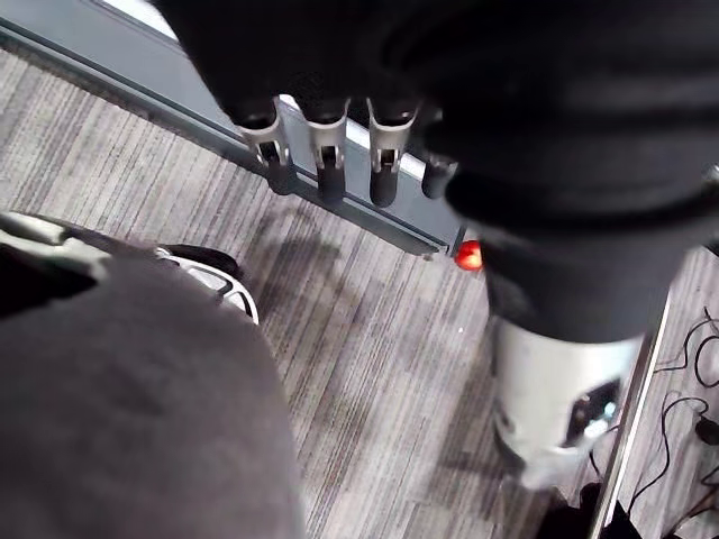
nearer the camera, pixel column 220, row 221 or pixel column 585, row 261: pixel column 585, row 261
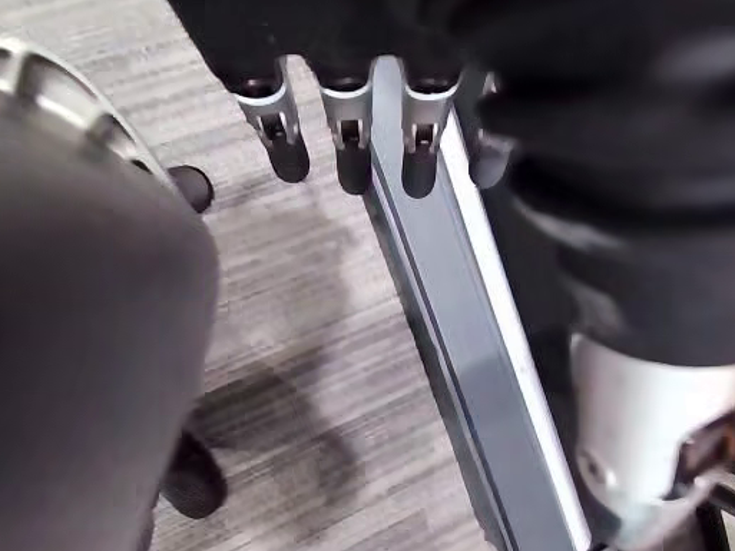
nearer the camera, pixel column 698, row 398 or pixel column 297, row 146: pixel column 698, row 398
